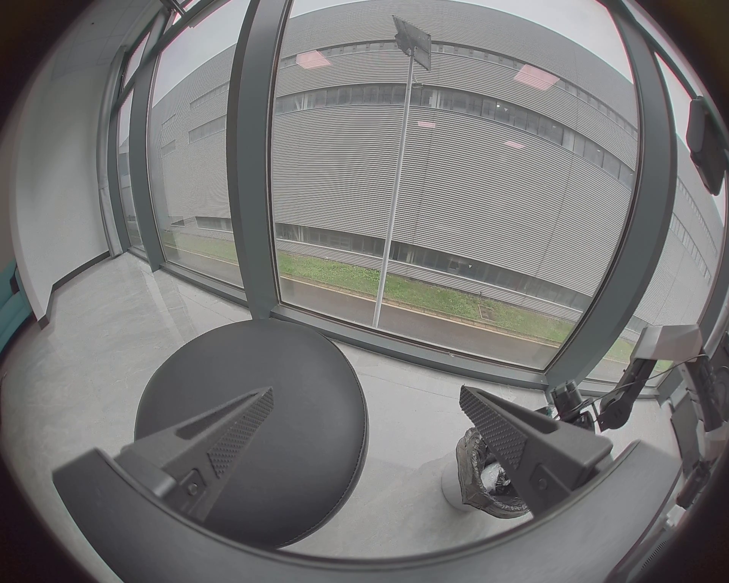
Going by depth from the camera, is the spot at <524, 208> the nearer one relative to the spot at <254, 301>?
yep
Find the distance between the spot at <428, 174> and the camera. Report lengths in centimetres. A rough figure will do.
approximately 42 centimetres
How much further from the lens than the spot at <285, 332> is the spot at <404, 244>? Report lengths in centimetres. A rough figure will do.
approximately 30 centimetres
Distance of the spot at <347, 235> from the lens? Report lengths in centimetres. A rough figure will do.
approximately 56 centimetres
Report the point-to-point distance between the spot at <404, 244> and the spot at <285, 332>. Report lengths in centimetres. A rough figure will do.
approximately 40 centimetres
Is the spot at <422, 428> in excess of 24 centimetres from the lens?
yep
